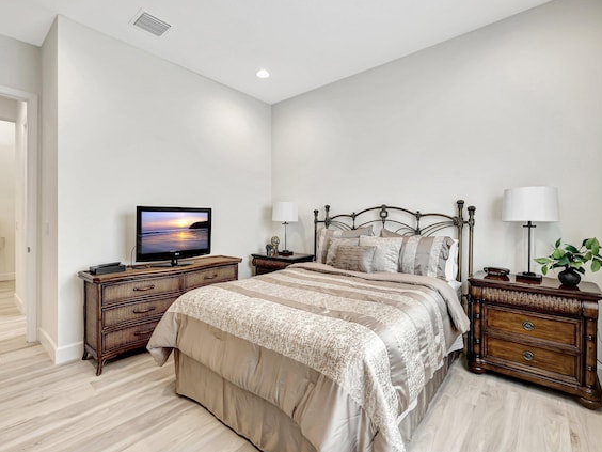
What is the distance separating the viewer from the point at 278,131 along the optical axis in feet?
15.4

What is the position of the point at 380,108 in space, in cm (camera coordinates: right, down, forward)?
(92, -137, 364)

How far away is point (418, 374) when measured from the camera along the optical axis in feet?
5.45

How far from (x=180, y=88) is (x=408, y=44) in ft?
8.36

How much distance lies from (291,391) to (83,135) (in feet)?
9.55

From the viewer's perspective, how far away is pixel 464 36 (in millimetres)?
3076

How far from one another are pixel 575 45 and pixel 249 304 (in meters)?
3.28

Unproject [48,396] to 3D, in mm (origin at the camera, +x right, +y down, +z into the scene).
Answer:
(-1830, 1237, 2163)

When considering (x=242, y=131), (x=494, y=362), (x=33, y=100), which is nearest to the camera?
(x=494, y=362)

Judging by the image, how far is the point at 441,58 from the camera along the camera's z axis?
3.21m

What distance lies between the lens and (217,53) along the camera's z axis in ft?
10.9

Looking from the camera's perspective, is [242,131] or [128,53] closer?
[128,53]

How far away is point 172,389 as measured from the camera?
7.54 ft

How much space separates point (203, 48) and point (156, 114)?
87cm

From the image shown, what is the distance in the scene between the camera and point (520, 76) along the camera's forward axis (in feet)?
9.21

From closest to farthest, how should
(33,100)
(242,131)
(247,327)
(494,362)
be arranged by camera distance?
(247,327)
(494,362)
(33,100)
(242,131)

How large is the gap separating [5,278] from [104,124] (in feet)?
17.3

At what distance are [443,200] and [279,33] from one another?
2.33m

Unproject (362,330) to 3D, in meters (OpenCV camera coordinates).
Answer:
(0.29, 0.50, 1.47)

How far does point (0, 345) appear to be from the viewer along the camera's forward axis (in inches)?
118

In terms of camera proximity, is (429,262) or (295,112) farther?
(295,112)

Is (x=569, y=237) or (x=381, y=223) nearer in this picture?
(x=569, y=237)

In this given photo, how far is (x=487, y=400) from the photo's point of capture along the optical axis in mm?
2221
